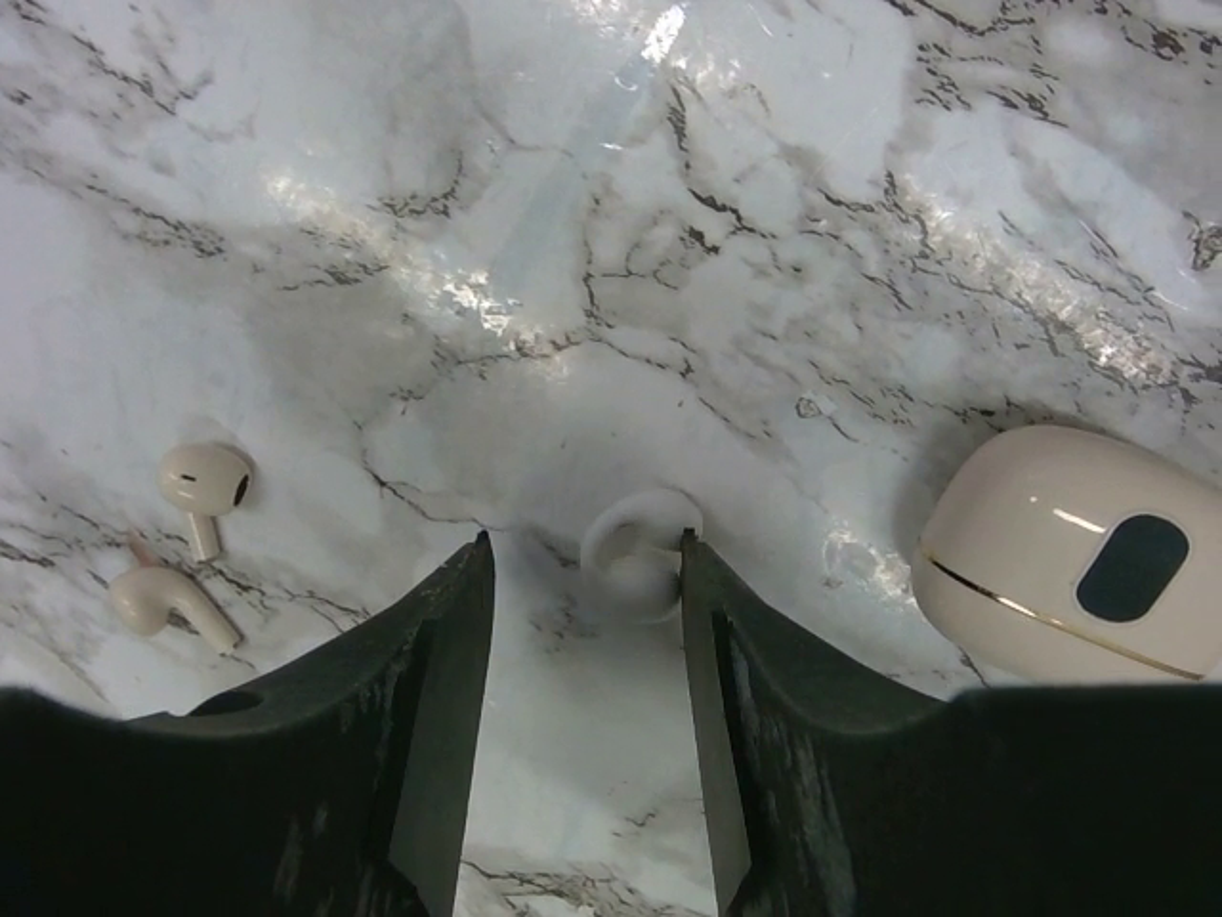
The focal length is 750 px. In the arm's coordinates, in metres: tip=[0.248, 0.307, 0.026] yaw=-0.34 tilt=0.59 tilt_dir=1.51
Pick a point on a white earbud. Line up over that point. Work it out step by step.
White earbud: pixel (205, 476)
Going straight down, the gripper lands at: (598, 537)
Offset right in the picture ≈ -0.083 m
Offset up in the picture ≈ 0.014 m
Picture right, in the arm's axes = (cos(yaw), sin(yaw)) = (cos(-0.34), sin(-0.34)) = (0.943, -0.333)
Picture up, in the arm's axes = (-sin(yaw), cos(yaw)) = (0.333, 0.943)
Move = offset right × picture right + offset up × picture up = -0.083 × (0.943, -0.333) + 0.014 × (0.333, 0.943) = (-0.074, 0.041) m
Goal = tip + move = (0.248, 0.307) + (-0.074, 0.041) = (0.174, 0.348) m
Distance to move = √((-0.074)² + 0.041²) = 0.085 m
Already lined up (within 0.02 m)? 0.085 ≥ 0.02, so no
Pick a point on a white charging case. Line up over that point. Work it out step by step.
White charging case: pixel (1066, 564)
Going straight down, the gripper lands at: (598, 537)
Offset right in the picture ≈ 0.083 m
Offset up in the picture ≈ 0.010 m, after correcting for the viewing angle (in raw pixels, the point is below the landing spot)
Picture right, in the arm's axes = (cos(yaw), sin(yaw)) = (cos(-0.34), sin(-0.34)) = (0.943, -0.333)
Picture up, in the arm's axes = (-sin(yaw), cos(yaw)) = (0.333, 0.943)
Move = offset right × picture right + offset up × picture up = 0.083 × (0.943, -0.333) + 0.010 × (0.333, 0.943) = (0.082, -0.018) m
Goal = tip + move = (0.248, 0.307) + (0.082, -0.018) = (0.330, 0.289) m
Distance to move = √(0.082² + (-0.018)²) = 0.084 m
Already lined up (within 0.02 m)? 0.084 ≥ 0.02, so no
